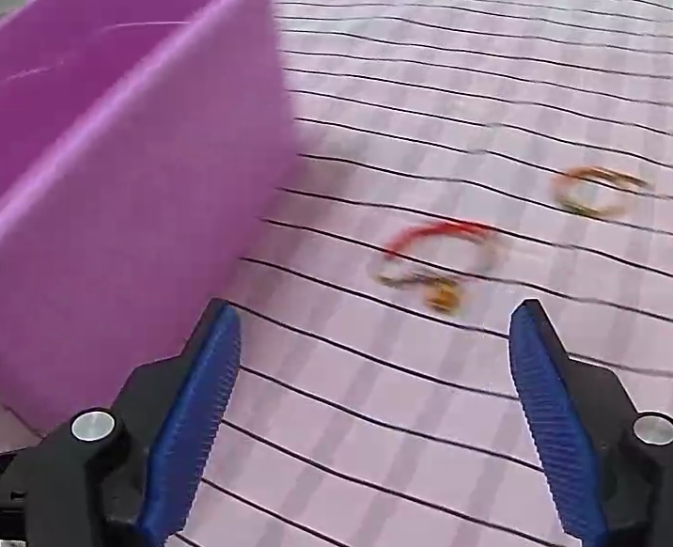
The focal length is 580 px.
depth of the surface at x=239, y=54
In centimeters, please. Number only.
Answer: 34.1
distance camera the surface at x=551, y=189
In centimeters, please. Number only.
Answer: 40.8
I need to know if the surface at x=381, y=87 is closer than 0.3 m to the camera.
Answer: no
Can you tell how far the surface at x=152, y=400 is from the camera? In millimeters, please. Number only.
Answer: 92
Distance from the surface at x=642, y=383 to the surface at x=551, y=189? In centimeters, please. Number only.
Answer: 17.0
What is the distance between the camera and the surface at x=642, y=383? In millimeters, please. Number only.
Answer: 302
